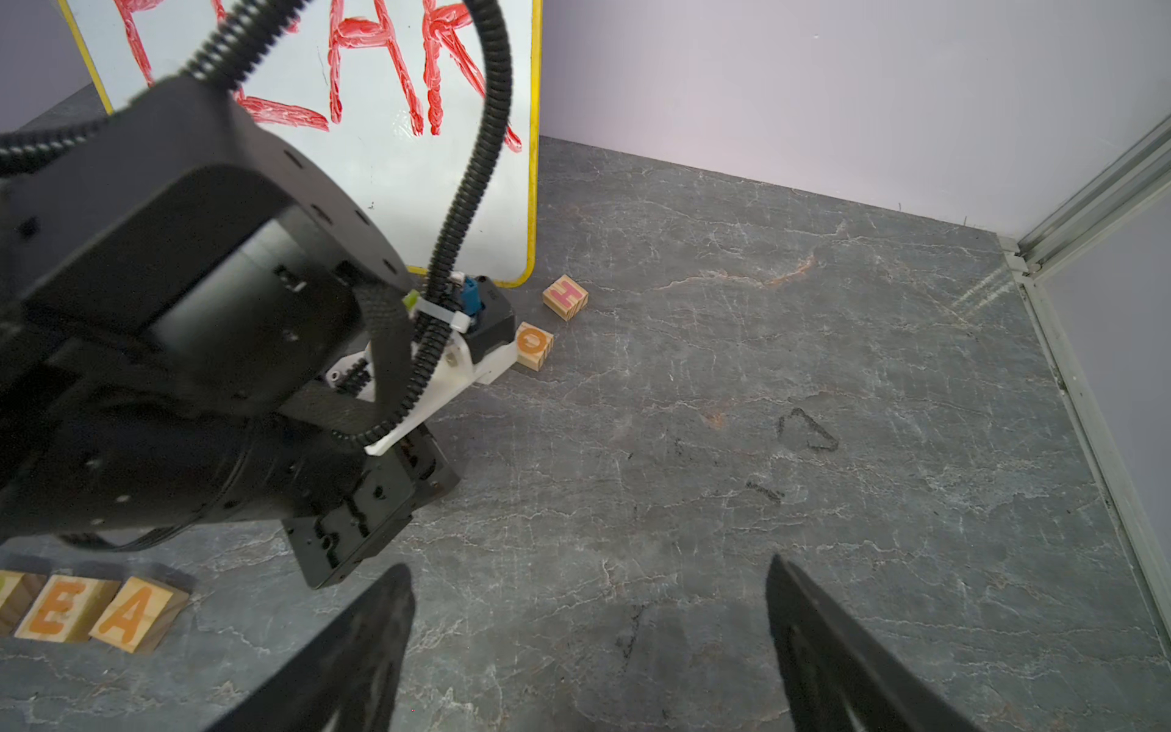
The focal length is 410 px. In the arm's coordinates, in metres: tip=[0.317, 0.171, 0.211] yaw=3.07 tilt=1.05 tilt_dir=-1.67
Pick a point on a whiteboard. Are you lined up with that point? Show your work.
Whiteboard: pixel (384, 120)
Where the gripper would land if lowered straight down: (575, 629)
Gap right in the image ≈ -0.153 m
Gap up in the image ≈ 0.297 m
Image right, in the arm's axes = (cos(yaw), sin(yaw)) = (cos(3.07), sin(3.07)) = (-0.997, 0.072)
Image up, in the arm's axes = (-sin(yaw), cos(yaw)) = (-0.072, -0.997)
Move = gap right * image right + gap up * image up = -0.153 * (-0.997, 0.072) + 0.297 * (-0.072, -0.997) = (0.131, -0.307) m
Target = tip + move = (0.317, 0.171) + (0.131, -0.307) = (0.448, -0.136) m
Distance to move = sqrt(0.131^2 + (-0.307)^2) = 0.334 m
Lined up (within 0.02 m)? 0.334 >= 0.02, so no
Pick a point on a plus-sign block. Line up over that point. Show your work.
Plus-sign block: pixel (567, 298)
Where the gripper would land if lowered straight down: (575, 629)
Gap right in the image ≈ -0.013 m
Gap up in the image ≈ 0.238 m
Image right, in the arm's axes = (cos(yaw), sin(yaw)) = (cos(3.07), sin(3.07)) = (-0.997, 0.072)
Image up, in the arm's axes = (-sin(yaw), cos(yaw)) = (-0.072, -0.997)
Move = gap right * image right + gap up * image up = -0.013 * (-0.997, 0.072) + 0.238 * (-0.072, -0.997) = (-0.004, -0.238) m
Target = tip + move = (0.317, 0.171) + (-0.004, -0.238) = (0.313, -0.067) m
Distance to move = sqrt((-0.004)^2 + (-0.238)^2) = 0.238 m
Already lined up (within 0.02 m)? 0.238 >= 0.02, so no
